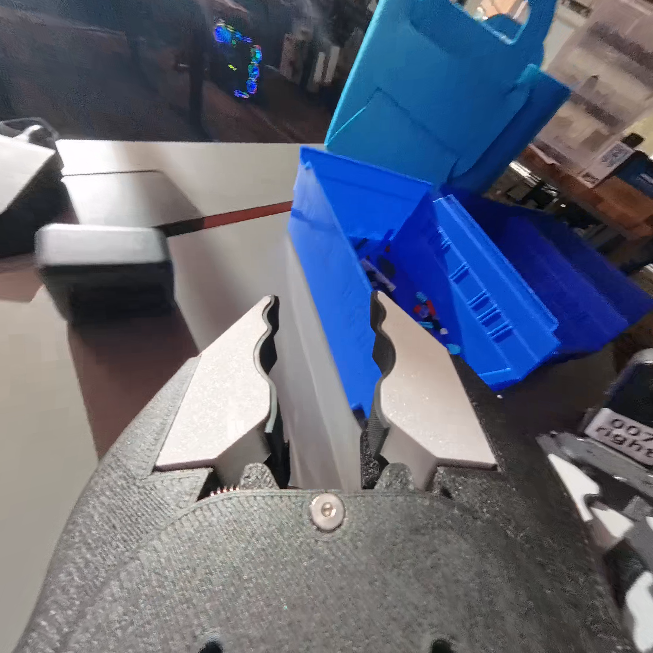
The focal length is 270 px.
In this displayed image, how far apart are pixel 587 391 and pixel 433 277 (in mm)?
326

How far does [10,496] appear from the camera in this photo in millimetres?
149

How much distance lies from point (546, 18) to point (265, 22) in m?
3.334

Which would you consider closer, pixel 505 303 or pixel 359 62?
pixel 505 303

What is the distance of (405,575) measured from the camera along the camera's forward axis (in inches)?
1.69

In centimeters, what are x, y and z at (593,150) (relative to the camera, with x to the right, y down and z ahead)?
(115.0, -75.7, 118.1)

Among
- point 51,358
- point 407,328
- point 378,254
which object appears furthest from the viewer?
point 378,254

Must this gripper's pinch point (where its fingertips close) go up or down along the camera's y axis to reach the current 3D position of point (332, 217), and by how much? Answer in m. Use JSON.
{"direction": "up", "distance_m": 0.084}

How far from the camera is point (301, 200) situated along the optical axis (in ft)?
1.067

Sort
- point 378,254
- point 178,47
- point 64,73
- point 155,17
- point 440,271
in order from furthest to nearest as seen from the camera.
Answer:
point 178,47, point 155,17, point 64,73, point 378,254, point 440,271

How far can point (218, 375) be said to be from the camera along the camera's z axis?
8.5 centimetres

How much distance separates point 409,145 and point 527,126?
171 millimetres

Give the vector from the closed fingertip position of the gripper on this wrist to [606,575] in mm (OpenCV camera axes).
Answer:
(161, 160, 5)

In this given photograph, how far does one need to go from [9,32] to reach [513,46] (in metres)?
3.181

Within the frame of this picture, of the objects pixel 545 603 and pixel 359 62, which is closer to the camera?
pixel 545 603

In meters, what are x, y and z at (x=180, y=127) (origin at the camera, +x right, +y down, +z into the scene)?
(-1.045, -1.425, 1.964)

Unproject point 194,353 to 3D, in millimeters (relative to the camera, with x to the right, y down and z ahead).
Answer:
(-113, 23, 233)

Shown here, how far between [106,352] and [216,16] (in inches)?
136.57

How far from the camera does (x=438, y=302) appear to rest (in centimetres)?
38.9

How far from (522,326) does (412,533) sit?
327 millimetres

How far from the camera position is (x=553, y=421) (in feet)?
1.205

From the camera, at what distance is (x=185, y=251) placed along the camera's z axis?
29.2cm

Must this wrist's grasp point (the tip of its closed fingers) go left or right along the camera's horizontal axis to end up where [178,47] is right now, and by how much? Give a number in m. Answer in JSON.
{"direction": "left", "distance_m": 1.227}

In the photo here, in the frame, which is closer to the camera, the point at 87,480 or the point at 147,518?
the point at 147,518

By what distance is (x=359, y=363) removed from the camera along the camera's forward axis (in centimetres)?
23.4

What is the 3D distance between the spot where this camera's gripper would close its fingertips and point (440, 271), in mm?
291

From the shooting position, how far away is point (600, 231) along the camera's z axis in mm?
1307
